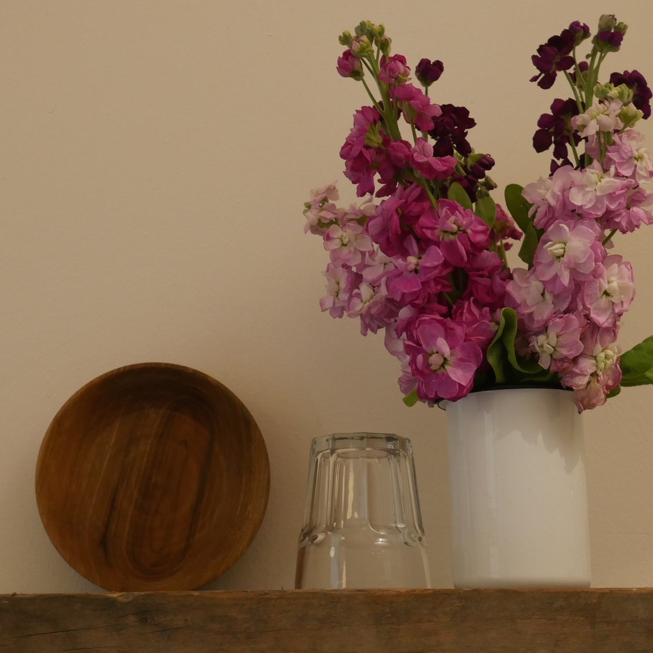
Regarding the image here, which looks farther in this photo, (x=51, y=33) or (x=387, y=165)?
(x=51, y=33)

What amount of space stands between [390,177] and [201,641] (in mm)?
374

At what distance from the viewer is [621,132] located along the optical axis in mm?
714

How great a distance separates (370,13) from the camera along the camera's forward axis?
39.7 inches

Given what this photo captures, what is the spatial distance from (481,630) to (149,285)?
1.63 ft

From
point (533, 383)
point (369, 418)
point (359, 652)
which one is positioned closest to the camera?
point (359, 652)

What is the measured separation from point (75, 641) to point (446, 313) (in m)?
0.36

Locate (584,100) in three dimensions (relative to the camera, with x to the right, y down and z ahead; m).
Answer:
(0.22, -0.19, 0.78)

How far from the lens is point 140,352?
93 centimetres

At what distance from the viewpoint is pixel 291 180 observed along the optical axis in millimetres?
974

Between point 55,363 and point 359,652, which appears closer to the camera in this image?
point 359,652

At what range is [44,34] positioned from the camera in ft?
3.27

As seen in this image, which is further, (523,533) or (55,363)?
(55,363)

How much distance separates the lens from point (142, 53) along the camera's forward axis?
100cm

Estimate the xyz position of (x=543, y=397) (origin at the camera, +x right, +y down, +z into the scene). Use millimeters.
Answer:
(171, 56, 725)

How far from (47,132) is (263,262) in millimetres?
267

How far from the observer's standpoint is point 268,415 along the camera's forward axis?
3.00 feet

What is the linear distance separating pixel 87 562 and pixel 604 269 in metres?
0.51

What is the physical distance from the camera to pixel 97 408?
86 centimetres

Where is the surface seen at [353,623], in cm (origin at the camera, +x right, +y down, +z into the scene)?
(2, 20, 63)

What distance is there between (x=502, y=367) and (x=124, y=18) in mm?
582

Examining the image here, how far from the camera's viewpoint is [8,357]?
921mm

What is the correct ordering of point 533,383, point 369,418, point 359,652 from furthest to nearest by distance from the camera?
point 369,418, point 533,383, point 359,652
